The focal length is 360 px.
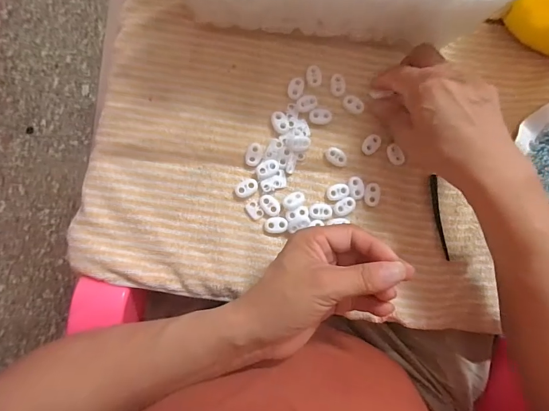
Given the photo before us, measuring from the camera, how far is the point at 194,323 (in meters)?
0.268

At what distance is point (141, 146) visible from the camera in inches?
13.45

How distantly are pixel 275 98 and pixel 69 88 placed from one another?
71.9 cm

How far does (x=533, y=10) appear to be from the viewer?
331 millimetres

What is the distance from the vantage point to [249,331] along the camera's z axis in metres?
0.251

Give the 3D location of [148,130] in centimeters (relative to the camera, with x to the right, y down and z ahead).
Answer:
(-12.2, -7.2, 34.4)

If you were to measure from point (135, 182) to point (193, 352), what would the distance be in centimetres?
16.6

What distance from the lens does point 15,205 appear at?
816 mm

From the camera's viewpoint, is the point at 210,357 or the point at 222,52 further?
the point at 222,52

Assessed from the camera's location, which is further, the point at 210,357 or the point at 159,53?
the point at 159,53

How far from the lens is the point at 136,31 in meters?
0.345

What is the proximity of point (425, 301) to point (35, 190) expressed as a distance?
856 mm

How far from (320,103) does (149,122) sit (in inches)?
6.62

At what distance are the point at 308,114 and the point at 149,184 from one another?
0.549 feet

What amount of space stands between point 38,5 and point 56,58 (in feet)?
0.455

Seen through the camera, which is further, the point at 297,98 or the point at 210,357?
the point at 297,98

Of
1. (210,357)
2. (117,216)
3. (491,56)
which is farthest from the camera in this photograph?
(491,56)

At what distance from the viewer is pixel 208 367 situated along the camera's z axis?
10.68 inches

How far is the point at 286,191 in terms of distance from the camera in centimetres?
35.1

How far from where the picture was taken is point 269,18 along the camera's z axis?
0.328 meters

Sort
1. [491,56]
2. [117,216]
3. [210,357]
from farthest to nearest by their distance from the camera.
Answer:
1. [491,56]
2. [117,216]
3. [210,357]

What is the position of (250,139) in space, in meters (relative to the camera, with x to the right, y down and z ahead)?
(-0.024, -0.065, 0.349)

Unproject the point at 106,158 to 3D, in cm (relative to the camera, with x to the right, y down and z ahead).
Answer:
(-15.9, -4.5, 33.7)
